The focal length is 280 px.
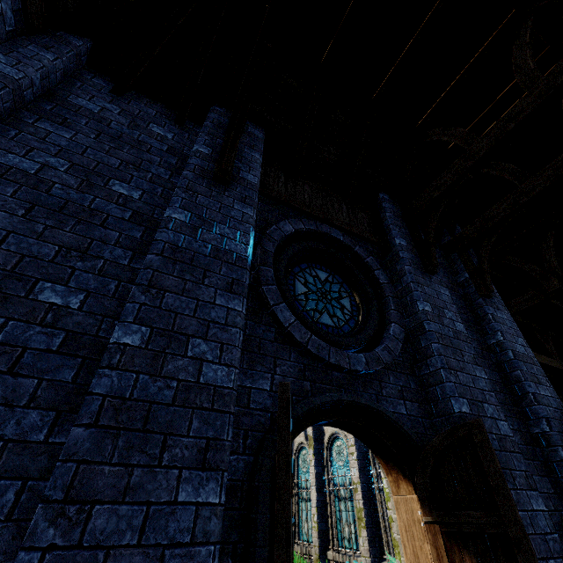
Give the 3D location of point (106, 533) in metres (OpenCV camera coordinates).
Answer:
(-0.96, 1.38, 1.54)

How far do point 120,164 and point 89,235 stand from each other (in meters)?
1.24

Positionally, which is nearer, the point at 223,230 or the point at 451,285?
the point at 223,230

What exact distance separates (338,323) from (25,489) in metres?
3.52

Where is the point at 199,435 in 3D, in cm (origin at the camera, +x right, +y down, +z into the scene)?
(-59, 110, 201)

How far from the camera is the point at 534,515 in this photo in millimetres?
3051

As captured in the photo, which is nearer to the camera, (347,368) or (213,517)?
(213,517)

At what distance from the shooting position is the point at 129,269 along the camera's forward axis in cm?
279

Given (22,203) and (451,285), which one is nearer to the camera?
(22,203)

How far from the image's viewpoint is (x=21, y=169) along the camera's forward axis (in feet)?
9.38

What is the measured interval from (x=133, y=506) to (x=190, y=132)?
16.0 ft

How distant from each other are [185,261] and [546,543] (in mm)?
4717

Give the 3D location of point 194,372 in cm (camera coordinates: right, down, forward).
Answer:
(-69, 73, 224)

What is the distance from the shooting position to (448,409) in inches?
140

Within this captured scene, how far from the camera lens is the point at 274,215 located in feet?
15.1

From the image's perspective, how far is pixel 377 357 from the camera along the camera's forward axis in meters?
3.70

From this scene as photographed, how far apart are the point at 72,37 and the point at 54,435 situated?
209 inches

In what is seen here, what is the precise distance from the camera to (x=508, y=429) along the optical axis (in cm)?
367

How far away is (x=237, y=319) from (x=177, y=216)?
135 cm

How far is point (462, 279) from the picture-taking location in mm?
6172

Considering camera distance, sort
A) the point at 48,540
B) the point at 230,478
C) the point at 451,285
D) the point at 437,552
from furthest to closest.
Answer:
the point at 451,285
the point at 437,552
the point at 230,478
the point at 48,540

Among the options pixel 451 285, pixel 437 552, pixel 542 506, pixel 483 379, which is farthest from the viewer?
pixel 451 285

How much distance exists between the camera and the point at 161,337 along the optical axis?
2.28 meters
